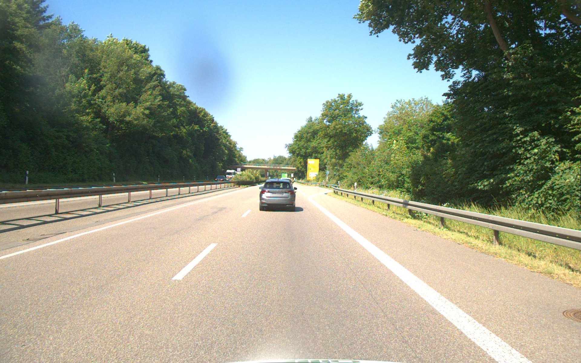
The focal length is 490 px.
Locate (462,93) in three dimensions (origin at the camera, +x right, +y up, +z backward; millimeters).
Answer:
(6053, 2940, -17708)

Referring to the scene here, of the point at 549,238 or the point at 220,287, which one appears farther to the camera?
the point at 549,238

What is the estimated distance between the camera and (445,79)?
21944 mm

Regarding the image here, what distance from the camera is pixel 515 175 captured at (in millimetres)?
13871

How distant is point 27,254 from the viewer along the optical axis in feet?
31.4

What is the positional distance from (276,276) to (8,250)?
598cm

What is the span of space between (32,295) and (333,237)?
830 centimetres

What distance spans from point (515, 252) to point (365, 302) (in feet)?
16.9

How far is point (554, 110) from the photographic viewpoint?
14298mm

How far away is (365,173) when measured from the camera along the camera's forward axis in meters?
39.7

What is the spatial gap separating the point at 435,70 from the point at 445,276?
1506 cm

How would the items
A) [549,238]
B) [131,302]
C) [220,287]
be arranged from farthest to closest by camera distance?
1. [549,238]
2. [220,287]
3. [131,302]

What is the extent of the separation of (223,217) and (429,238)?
8985 millimetres

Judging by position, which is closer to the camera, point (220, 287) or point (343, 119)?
point (220, 287)

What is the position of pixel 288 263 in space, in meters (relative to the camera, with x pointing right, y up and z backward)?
(-0.12, -1.49, -8.98)

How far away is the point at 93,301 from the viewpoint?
6.08 m

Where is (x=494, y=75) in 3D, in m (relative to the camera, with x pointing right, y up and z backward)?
(6.67, 3.30, -16.39)

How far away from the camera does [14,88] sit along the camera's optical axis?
41.9 metres

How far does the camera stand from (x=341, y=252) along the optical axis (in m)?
10.5

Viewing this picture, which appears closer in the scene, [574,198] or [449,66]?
[574,198]

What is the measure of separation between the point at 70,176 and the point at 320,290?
50833 millimetres

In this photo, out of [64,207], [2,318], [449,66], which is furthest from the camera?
[449,66]

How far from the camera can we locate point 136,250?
10.3m
